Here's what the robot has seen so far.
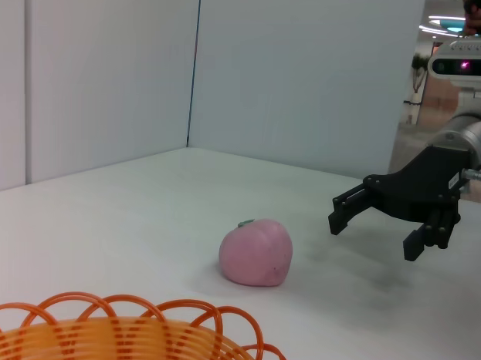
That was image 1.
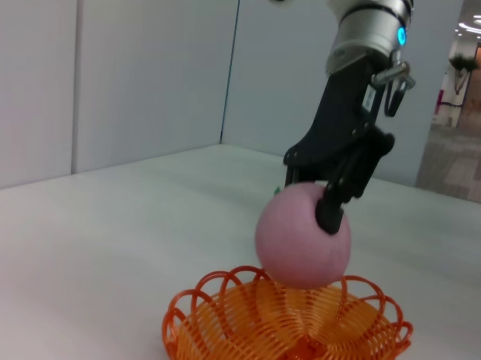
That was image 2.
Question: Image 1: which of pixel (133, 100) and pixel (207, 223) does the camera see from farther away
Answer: pixel (133, 100)

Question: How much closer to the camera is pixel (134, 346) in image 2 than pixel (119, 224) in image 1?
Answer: 0.173 meters

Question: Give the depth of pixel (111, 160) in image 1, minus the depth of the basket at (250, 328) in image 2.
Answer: 0.367 meters

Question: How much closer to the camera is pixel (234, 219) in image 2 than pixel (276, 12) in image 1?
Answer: 0.240 meters

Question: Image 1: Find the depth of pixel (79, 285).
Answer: 0.347 meters

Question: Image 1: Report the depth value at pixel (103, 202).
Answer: 0.527 meters

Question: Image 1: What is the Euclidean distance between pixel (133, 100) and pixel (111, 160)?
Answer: 0.096 meters

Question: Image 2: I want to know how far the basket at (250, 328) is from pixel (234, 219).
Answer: 0.226 meters

